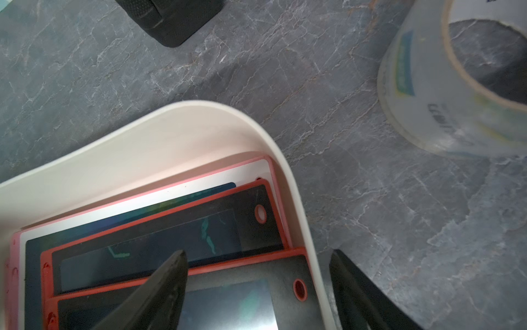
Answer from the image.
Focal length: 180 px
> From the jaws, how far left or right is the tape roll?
Right: 3.6 inches
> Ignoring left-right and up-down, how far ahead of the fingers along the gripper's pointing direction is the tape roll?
0.9 inches
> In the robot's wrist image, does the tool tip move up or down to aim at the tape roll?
Up
